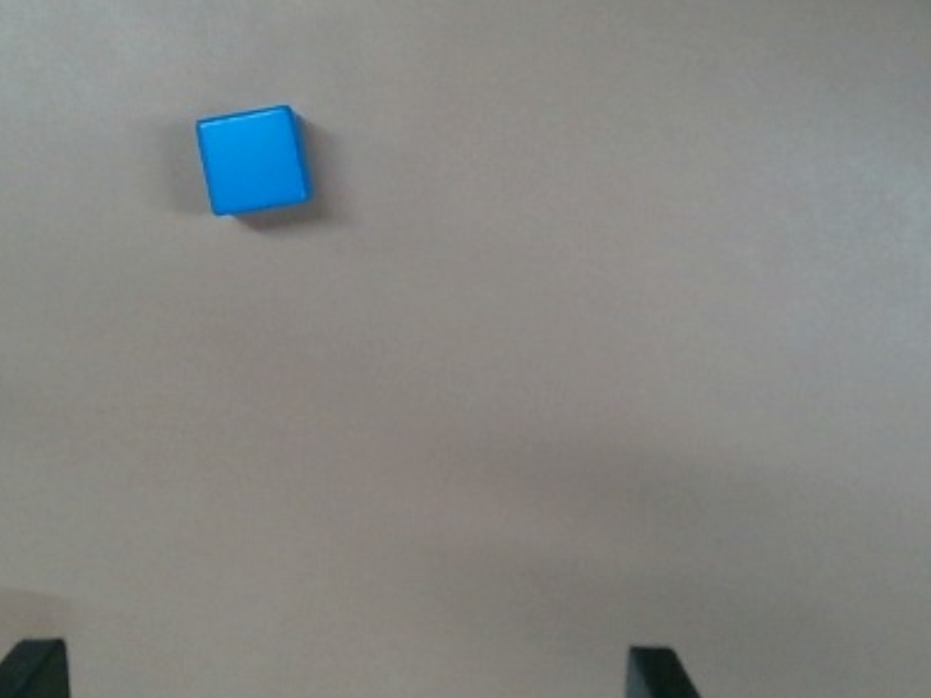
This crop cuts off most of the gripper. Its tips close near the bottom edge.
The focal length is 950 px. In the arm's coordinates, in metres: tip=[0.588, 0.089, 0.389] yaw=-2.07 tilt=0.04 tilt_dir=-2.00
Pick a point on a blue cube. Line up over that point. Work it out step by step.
Blue cube: at (253, 160)
Spot straight below the gripper: (367, 352)
Offset right in the image ≈ -0.055 m
Offset up in the image ≈ 0.108 m
Image right, in the arm's axes = (cos(yaw), sin(yaw)) = (cos(-2.07), sin(-2.07)) = (-0.479, -0.878)
Image up, in the arm's axes = (-sin(yaw), cos(yaw)) = (0.878, -0.479)
Move = offset right × image right + offset up × image up = -0.055 × (-0.479, -0.878) + 0.108 × (0.878, -0.479) = (0.121, -0.003) m
New position = tip + move = (0.588, 0.089) + (0.121, -0.003) = (0.709, 0.086) m
Length of the move = √(0.121² + (-0.003)²) = 0.121 m
Already lined up (within 0.02 m)? 0.121 ≥ 0.02, so no
